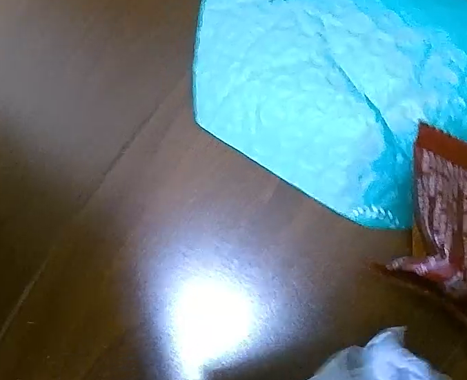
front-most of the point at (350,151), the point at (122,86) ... the point at (350,151)
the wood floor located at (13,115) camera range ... 22.0 centimeters
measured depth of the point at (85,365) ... 20.0 centimeters
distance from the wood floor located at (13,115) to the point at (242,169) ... 10.9 centimeters
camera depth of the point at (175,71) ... 20.8 centimeters
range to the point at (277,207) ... 19.3 centimeters
